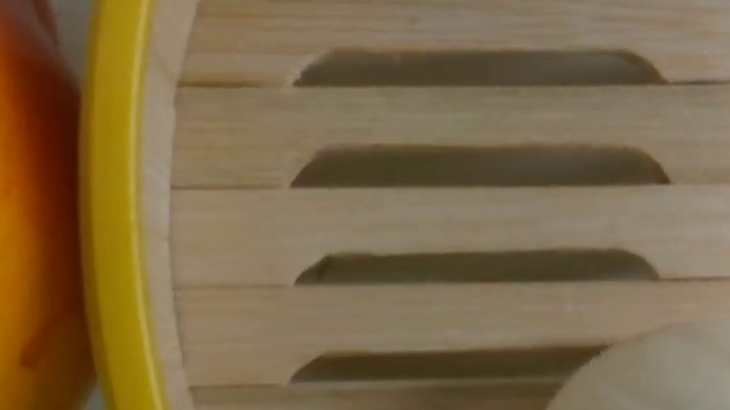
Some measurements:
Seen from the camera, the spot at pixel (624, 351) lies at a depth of 13.2 centimetres.
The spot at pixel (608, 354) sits 13.4 centimetres from the camera.
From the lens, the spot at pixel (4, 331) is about 11.5 centimetres away.
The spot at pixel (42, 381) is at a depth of 12.1 centimetres.
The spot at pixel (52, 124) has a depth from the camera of 12.5 centimetres.
